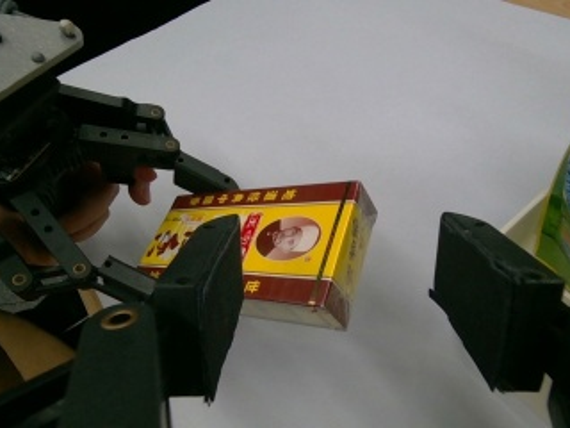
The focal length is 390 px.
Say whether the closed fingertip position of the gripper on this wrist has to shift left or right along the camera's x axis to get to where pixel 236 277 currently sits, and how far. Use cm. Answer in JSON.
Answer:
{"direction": "left", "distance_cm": 2.7}

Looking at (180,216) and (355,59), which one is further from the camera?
(355,59)

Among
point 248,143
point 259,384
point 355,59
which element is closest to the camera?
point 259,384

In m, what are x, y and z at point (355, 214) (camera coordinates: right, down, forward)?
(0.029, 0.000, 0.158)

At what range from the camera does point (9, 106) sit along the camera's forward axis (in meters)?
0.154

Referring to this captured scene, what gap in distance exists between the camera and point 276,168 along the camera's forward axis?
33.1cm

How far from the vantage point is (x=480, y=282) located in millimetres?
78

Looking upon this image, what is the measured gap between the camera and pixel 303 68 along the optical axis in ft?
1.361

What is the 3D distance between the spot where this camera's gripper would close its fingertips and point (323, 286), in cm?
3.5

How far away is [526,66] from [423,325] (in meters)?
0.275

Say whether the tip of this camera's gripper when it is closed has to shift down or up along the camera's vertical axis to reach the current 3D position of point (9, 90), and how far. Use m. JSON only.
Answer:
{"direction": "up", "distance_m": 0.052}

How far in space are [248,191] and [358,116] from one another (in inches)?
7.53

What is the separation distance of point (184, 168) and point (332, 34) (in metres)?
0.319

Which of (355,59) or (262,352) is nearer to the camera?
(262,352)

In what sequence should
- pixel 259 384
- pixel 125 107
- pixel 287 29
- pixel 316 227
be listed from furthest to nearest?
pixel 287 29 → pixel 259 384 → pixel 125 107 → pixel 316 227

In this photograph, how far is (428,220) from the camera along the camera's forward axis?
267 millimetres

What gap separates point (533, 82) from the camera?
0.329m

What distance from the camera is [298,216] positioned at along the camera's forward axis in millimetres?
169

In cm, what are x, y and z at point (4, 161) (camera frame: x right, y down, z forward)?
(-12.0, -2.2, 17.1)

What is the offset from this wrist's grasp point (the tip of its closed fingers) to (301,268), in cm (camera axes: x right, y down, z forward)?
(-0.9, 1.3, 4.0)

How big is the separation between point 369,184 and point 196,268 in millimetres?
240

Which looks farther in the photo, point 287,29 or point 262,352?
point 287,29

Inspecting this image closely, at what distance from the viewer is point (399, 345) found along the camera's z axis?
8.67 inches

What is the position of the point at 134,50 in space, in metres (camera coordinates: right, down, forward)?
(-0.196, -0.213, 0.516)

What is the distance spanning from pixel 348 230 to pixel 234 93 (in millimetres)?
300

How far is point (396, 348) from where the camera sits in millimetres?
220

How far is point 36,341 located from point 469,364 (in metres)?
0.301
